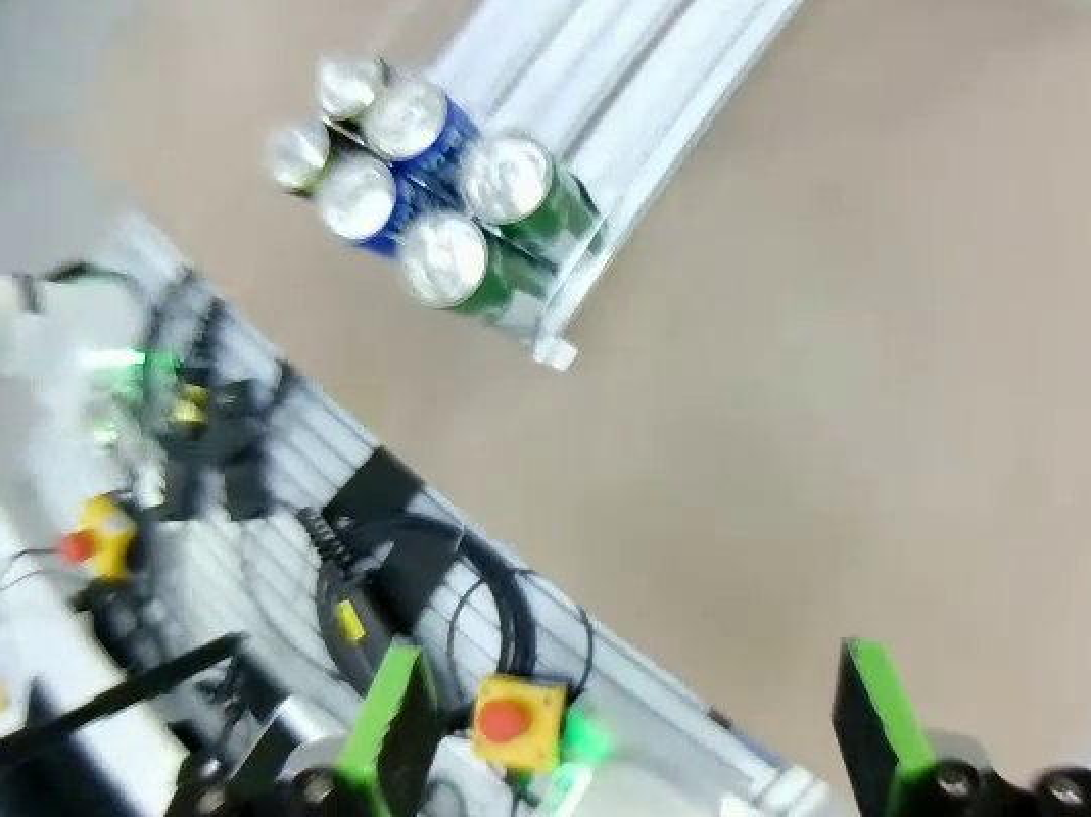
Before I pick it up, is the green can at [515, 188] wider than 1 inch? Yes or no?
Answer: Yes.
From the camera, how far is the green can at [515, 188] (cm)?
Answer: 37.0 centimetres.
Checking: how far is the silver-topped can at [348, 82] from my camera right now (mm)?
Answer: 407 millimetres.
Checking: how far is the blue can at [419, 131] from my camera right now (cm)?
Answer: 38.0 centimetres.
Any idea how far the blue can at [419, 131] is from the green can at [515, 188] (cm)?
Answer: 7.2 centimetres.
